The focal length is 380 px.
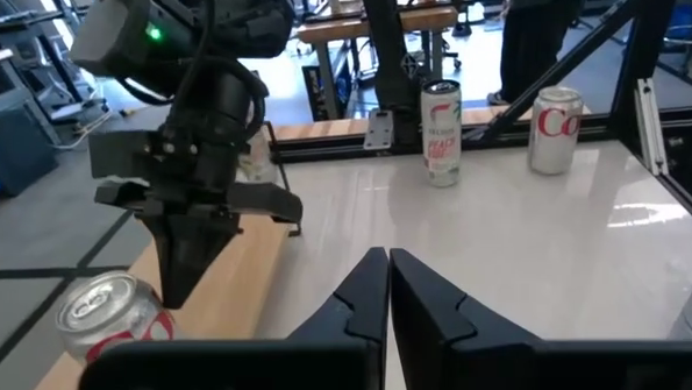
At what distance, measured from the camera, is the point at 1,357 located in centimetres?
148.5

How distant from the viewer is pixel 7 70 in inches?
115.24

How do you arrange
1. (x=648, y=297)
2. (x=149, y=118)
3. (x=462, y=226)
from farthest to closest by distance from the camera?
1. (x=149, y=118)
2. (x=462, y=226)
3. (x=648, y=297)

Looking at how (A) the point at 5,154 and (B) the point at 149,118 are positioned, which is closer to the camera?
(A) the point at 5,154

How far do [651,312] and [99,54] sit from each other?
1.752ft

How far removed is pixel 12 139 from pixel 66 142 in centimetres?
76.3

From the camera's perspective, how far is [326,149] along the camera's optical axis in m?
0.774

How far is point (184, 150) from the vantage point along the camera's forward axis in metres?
0.281

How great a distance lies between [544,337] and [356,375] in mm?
414

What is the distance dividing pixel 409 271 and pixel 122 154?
0.862 ft

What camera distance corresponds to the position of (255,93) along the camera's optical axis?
326 mm

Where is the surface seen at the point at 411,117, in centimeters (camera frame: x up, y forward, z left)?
(13.8, 66.7, -11.5)

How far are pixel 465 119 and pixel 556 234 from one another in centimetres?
35.2

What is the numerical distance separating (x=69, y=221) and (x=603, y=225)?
108.62 inches

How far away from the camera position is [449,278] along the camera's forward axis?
46.0cm

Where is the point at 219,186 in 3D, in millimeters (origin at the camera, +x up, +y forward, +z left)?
(6, 298, 100)

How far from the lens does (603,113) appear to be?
656mm

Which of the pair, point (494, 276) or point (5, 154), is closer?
point (494, 276)

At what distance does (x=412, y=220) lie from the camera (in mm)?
564

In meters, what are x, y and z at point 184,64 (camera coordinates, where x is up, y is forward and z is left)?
(0.098, 0.284, 0.121)

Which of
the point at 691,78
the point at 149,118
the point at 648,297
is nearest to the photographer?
the point at 648,297

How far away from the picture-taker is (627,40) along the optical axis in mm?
555

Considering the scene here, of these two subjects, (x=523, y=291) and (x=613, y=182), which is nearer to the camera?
(x=523, y=291)
